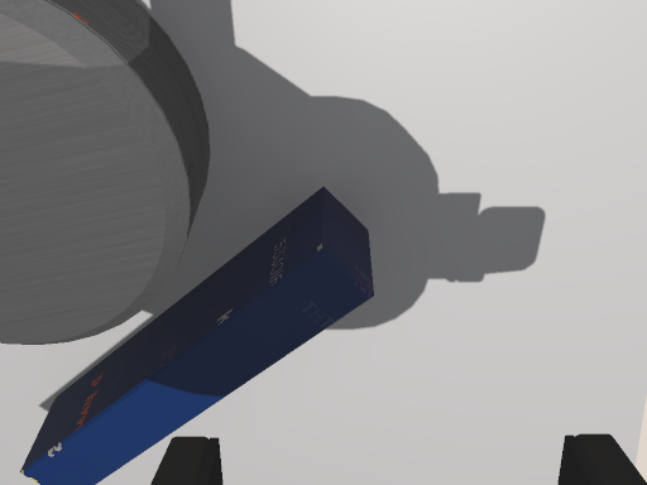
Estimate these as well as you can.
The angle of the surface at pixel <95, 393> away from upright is 0 deg.
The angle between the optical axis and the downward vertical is 33 deg.
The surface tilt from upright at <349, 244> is 0 deg.
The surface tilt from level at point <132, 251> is 0 deg.
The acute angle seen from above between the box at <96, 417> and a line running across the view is 42 deg.
